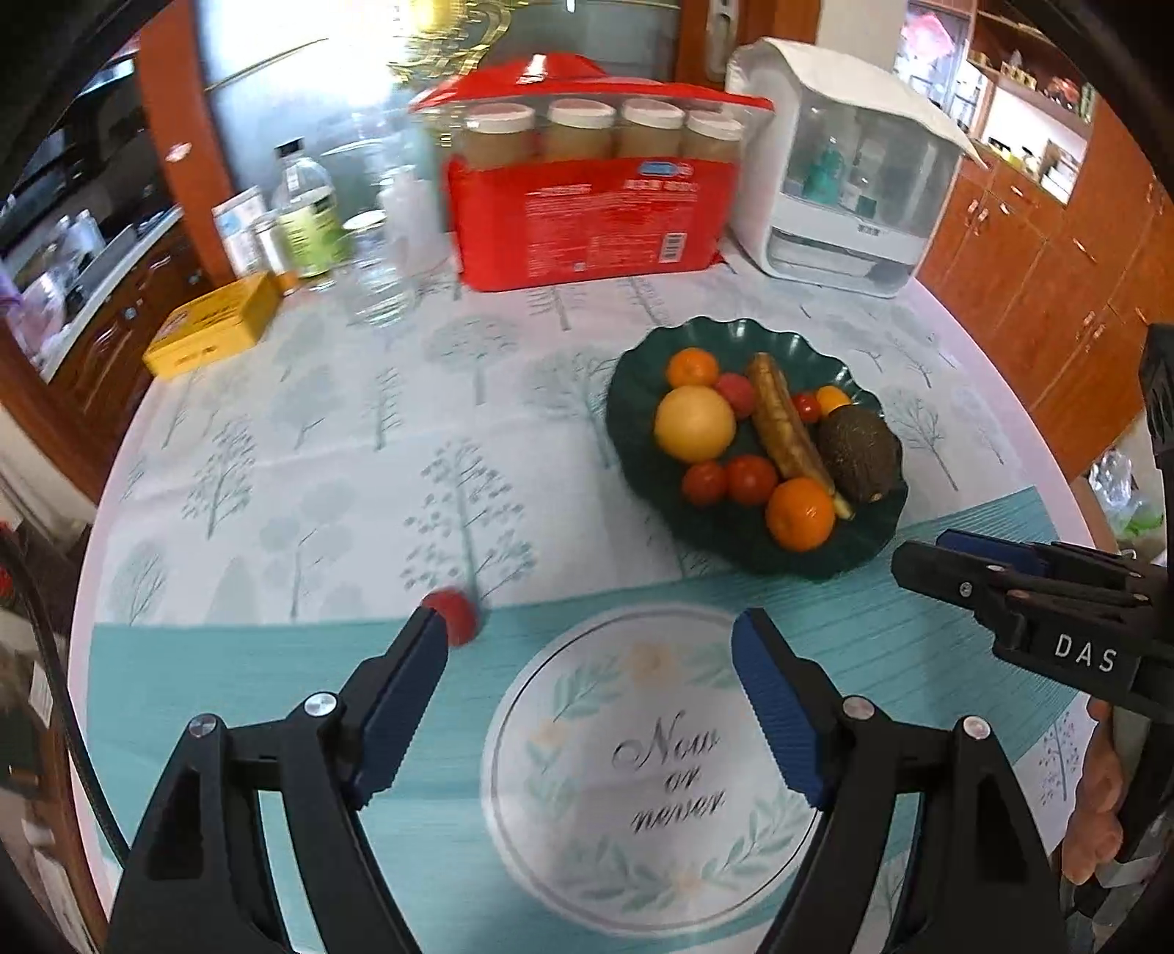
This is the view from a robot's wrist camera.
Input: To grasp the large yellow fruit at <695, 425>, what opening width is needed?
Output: 5.3 cm
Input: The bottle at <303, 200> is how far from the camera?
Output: 34.8 cm
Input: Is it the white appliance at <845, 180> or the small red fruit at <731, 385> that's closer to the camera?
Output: the small red fruit
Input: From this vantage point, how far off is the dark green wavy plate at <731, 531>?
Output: 27.3 cm
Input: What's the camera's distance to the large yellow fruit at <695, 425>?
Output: 27.7 cm
